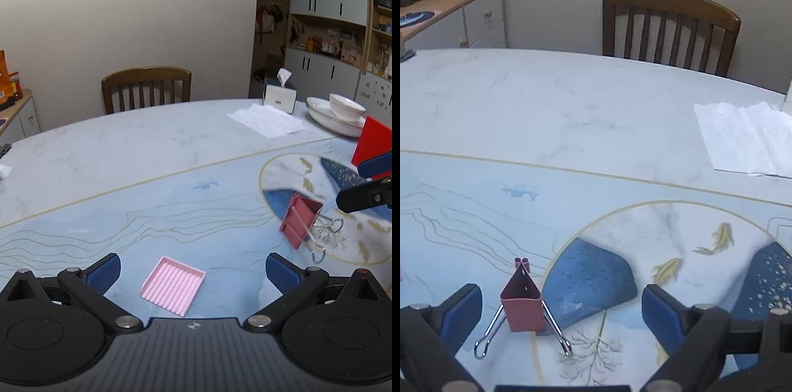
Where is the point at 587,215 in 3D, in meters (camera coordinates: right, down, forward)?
(-0.008, 0.018, 0.309)

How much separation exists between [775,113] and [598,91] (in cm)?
26.5

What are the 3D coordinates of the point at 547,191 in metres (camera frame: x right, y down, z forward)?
(-0.046, -0.004, 0.328)

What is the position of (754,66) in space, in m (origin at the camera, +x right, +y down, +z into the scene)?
(0.584, -0.469, 1.106)

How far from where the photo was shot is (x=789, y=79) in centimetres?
110.4

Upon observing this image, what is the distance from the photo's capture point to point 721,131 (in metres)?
0.418

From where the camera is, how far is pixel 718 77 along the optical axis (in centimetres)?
54.1

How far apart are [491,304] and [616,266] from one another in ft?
0.335

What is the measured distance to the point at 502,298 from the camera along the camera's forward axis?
0.635 feet

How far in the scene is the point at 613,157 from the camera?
0.369 meters

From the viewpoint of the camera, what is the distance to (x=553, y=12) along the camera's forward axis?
108.5cm

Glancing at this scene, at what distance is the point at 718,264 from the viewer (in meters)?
0.279

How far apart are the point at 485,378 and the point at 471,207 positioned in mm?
161

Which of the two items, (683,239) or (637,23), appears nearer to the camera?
(683,239)

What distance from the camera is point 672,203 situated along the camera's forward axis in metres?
0.327

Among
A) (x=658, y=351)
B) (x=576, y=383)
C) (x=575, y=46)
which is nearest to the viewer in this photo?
(x=576, y=383)

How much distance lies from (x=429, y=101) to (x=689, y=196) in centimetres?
37.4

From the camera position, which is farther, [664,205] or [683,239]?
[664,205]

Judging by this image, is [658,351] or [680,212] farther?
[680,212]

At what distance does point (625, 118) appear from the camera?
16.75 inches

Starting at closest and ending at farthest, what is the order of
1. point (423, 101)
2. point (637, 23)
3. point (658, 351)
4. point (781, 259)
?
point (658, 351), point (781, 259), point (423, 101), point (637, 23)

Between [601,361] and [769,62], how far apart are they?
1227 millimetres

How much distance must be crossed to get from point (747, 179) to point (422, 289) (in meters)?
0.341
